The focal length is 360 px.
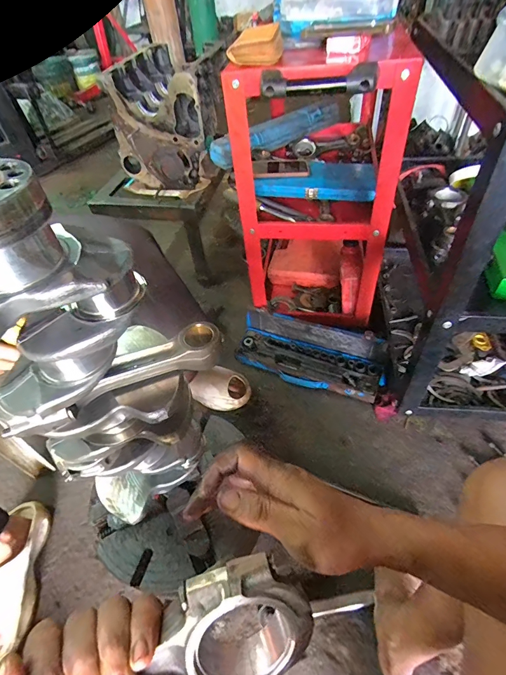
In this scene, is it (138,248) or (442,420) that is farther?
(442,420)

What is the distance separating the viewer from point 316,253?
123.9cm

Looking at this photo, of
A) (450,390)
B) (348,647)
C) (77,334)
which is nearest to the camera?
(77,334)

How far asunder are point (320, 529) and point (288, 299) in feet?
3.226

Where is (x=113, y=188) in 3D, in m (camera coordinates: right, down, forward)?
(-0.480, -0.513, 1.225)

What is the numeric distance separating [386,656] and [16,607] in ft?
2.265

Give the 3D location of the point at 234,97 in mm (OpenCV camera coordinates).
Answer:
(-35, -451, 669)

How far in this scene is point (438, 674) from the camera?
613 mm

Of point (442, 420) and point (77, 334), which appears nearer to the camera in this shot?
point (77, 334)

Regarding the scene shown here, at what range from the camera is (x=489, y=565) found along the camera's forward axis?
0.248 m

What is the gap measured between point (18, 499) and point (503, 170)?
3.879 feet

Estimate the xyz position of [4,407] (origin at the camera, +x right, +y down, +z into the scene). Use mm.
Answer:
(-223, 63, 319)

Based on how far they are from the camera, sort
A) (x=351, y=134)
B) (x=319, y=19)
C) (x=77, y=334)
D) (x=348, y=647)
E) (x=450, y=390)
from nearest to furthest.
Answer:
(x=77, y=334)
(x=348, y=647)
(x=319, y=19)
(x=450, y=390)
(x=351, y=134)

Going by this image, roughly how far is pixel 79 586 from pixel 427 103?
7.609 ft

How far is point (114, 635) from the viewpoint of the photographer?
0.195 metres

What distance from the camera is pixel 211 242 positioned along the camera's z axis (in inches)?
66.14

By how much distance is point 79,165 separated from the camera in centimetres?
238.5

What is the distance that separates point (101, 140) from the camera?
236.5cm

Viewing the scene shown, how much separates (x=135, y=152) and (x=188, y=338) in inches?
40.42

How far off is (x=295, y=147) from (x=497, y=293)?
2.598ft

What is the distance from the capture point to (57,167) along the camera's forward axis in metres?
2.325

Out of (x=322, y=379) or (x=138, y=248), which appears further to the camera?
(x=322, y=379)

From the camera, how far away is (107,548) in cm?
56.8
